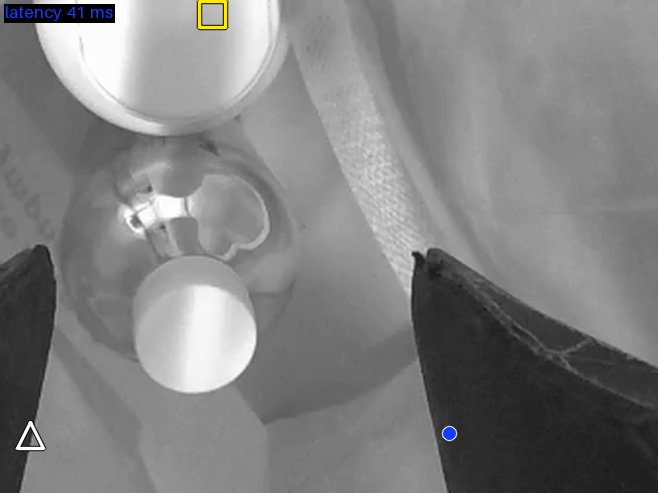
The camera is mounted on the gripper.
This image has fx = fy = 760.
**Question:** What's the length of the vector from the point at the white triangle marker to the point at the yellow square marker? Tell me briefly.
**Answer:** Just about 0.094 m.

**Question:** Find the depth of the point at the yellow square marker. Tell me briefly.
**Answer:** Depth: 0.162 m.

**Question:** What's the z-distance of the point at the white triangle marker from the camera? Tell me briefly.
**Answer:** The point at the white triangle marker sits about 0.130 m away.

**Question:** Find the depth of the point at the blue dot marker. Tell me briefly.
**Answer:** Close to 0.130 m.

